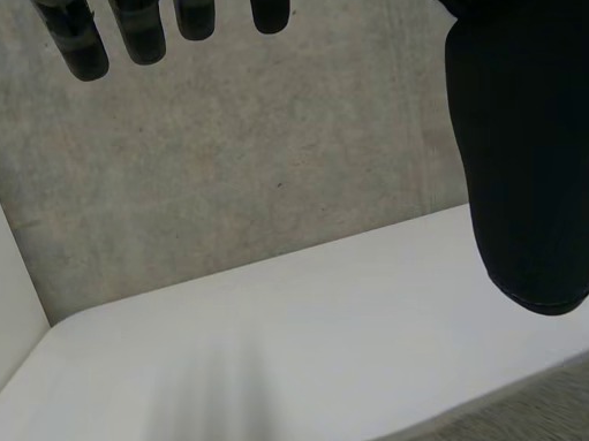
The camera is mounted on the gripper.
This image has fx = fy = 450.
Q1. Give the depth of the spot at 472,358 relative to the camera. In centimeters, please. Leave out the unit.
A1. 34.9

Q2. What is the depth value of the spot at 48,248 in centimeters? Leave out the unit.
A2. 60.5

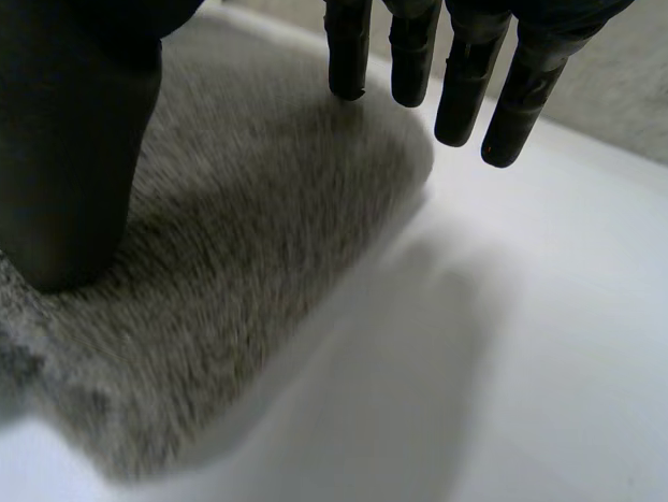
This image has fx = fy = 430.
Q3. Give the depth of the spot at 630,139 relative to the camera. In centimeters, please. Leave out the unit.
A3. 52.7

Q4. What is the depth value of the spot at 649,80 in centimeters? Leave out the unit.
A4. 49.8

